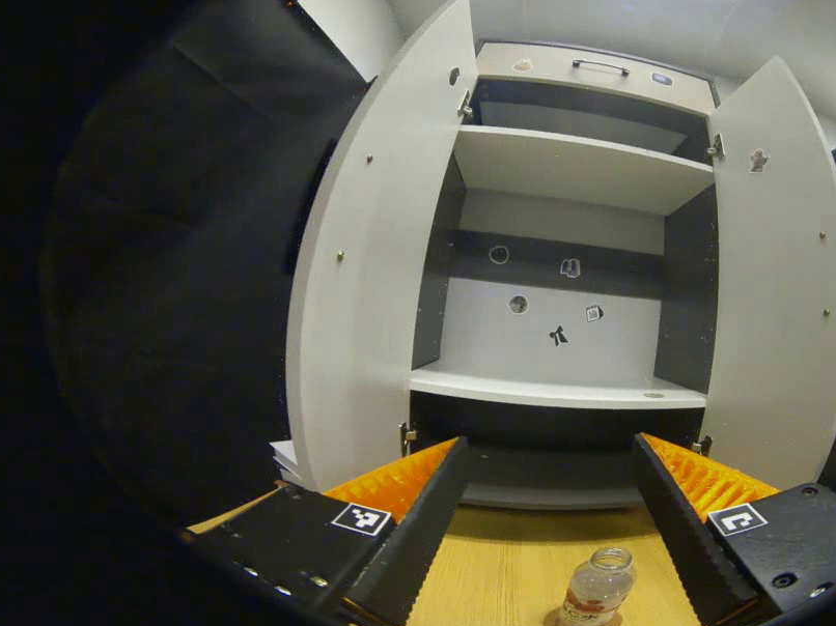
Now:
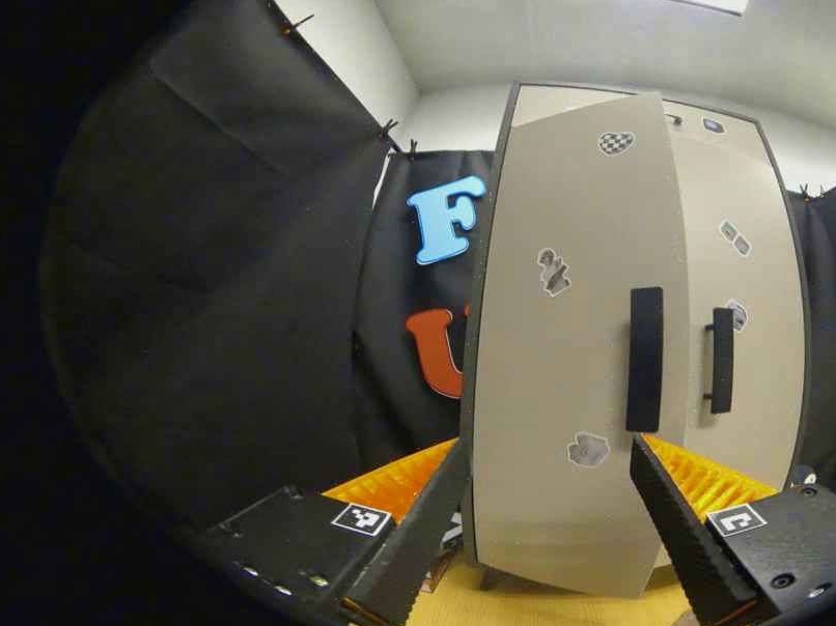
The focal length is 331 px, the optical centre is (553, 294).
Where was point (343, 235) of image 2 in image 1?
[319, 178]
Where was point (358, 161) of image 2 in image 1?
[340, 110]
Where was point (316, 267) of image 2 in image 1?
[291, 205]
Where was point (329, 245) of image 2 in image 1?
[305, 185]
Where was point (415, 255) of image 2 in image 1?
hidden
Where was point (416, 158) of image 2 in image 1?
hidden
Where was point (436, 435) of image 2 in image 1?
hidden
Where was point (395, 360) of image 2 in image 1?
hidden
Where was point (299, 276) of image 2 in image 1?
[274, 212]
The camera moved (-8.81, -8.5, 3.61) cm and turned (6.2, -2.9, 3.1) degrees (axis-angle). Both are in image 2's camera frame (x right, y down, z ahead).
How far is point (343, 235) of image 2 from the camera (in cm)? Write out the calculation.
Match in image 1: (319, 178)
Lens distortion: too large to triangulate
Estimated depth ~ 80.5 cm
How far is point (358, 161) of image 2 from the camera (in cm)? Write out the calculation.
Match in image 1: (340, 110)
Lens distortion: too large to triangulate
Estimated depth ~ 84.2 cm
